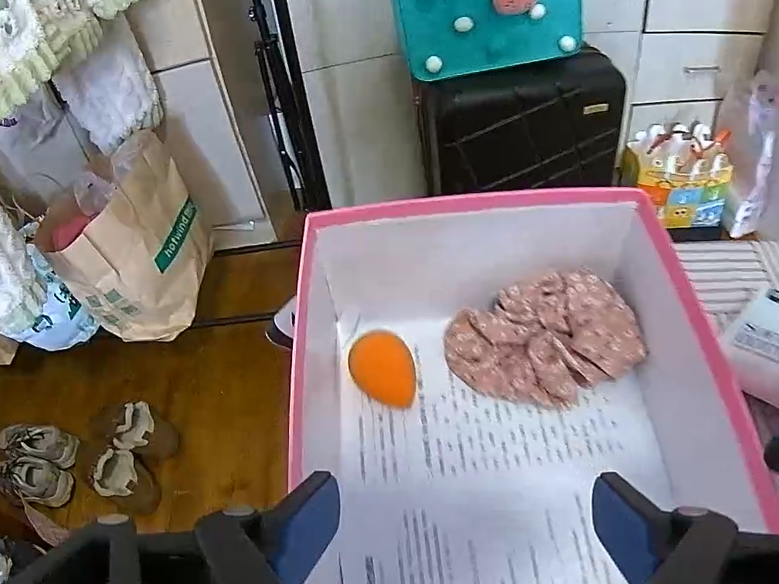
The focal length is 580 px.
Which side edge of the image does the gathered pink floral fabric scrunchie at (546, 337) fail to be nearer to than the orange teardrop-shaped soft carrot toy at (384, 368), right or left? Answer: Left
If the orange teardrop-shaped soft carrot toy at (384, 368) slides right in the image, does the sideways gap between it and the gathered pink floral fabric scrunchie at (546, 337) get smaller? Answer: Yes
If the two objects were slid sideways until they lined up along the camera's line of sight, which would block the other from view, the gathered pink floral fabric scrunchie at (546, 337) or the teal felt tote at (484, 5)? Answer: The gathered pink floral fabric scrunchie
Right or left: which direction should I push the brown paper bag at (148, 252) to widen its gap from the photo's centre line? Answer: Left
